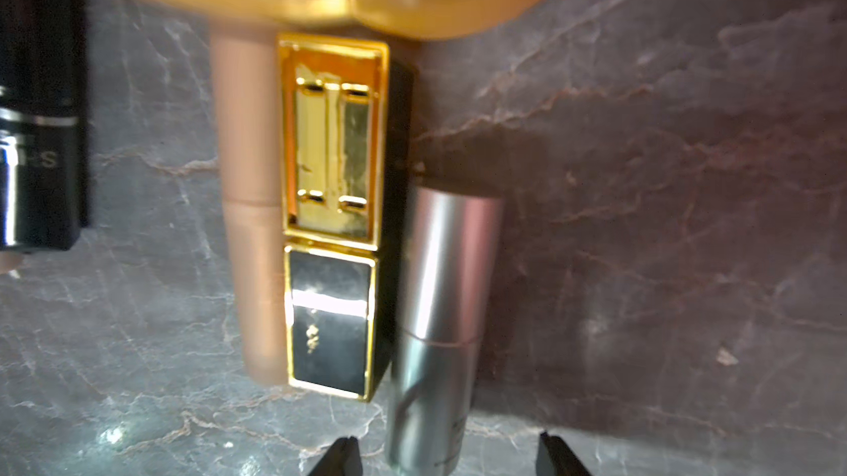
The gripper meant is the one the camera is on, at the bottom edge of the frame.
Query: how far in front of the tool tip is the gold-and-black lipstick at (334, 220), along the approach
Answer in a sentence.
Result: The axial distance from the jaws to the gold-and-black lipstick at (334, 220) is 9mm.
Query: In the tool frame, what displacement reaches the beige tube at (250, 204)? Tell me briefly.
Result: Shift 47mm left, 64mm up and 16mm forward.
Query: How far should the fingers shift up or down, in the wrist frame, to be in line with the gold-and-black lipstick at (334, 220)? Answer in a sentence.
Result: In the gripper's frame, the gold-and-black lipstick at (334, 220) sits relative to its pointing line, up or down, at 62mm up.
